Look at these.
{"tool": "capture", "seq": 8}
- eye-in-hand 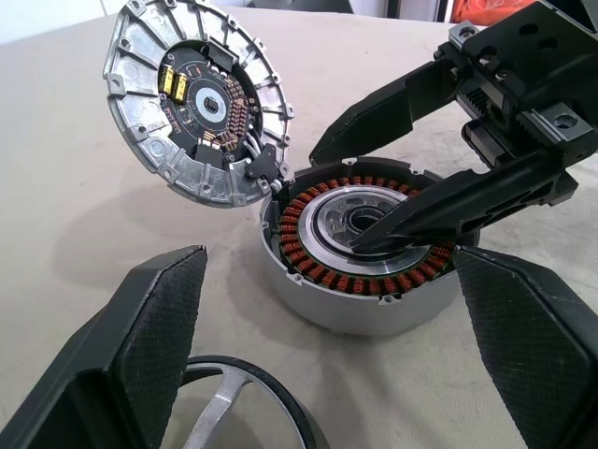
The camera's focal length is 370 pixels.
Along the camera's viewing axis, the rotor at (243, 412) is 13 centimetres out.
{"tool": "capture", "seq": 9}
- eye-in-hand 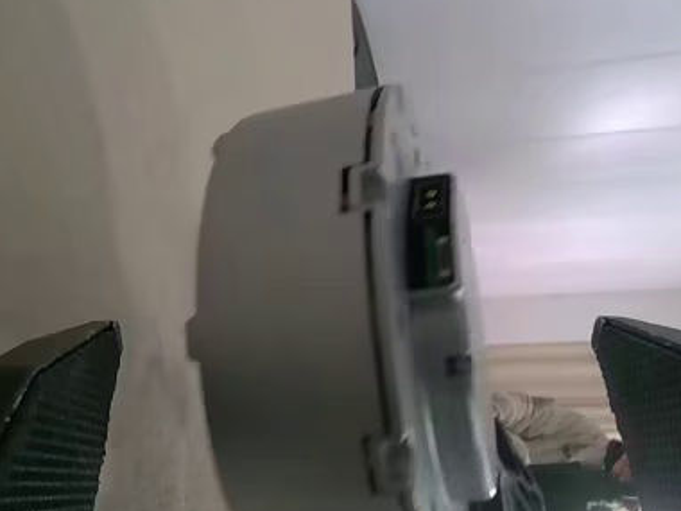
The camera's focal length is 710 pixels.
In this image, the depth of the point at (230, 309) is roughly 10 centimetres.
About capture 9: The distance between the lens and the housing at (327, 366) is 9 centimetres.
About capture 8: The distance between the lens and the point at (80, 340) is 6 centimetres.
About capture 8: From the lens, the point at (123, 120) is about 13 centimetres away.
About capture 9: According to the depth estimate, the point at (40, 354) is 8 centimetres from the camera.
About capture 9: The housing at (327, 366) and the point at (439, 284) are 2 centimetres apart.
